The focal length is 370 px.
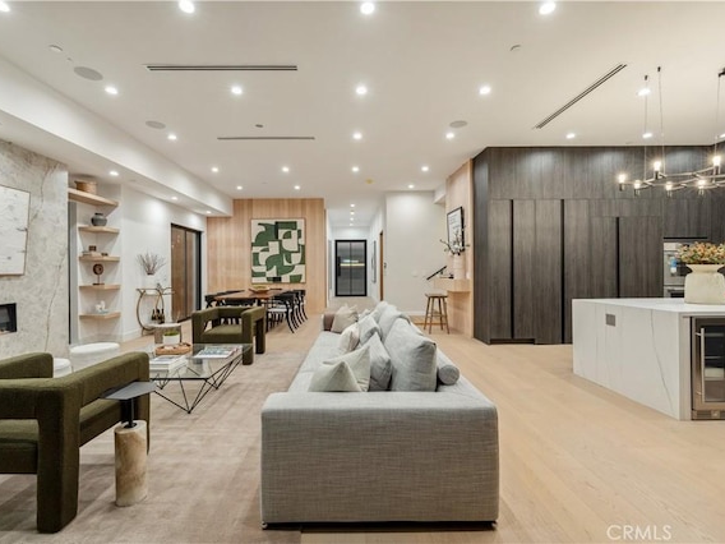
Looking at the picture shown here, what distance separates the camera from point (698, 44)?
136 inches

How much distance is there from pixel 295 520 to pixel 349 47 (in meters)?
3.53

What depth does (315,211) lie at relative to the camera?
1050cm

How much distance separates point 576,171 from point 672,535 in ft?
18.9

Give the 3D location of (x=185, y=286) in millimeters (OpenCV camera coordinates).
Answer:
(-4541, 374, 9423)

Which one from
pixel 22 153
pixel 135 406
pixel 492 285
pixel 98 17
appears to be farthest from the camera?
pixel 492 285

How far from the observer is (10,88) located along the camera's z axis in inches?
136

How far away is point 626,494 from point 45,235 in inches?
253

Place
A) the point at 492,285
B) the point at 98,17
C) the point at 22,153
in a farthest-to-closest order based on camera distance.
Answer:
1. the point at 492,285
2. the point at 22,153
3. the point at 98,17

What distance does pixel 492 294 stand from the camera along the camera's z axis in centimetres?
627

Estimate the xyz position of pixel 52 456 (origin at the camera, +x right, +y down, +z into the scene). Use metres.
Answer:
(-1.44, 0.86, 1.69)

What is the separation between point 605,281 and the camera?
6.27 m

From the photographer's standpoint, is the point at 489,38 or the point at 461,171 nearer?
the point at 489,38

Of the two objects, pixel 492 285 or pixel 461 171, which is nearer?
pixel 492 285

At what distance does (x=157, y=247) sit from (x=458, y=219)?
20.8 feet

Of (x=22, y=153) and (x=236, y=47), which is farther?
(x=22, y=153)

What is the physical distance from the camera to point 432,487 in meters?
1.77

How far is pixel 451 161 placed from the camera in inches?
279

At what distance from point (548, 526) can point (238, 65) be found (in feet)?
13.9

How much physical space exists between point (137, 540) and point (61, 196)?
16.9ft

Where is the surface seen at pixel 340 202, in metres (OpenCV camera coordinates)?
(-0.67, -2.04, 10.94)

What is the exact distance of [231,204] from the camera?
10.3m

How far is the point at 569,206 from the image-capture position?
20.6ft
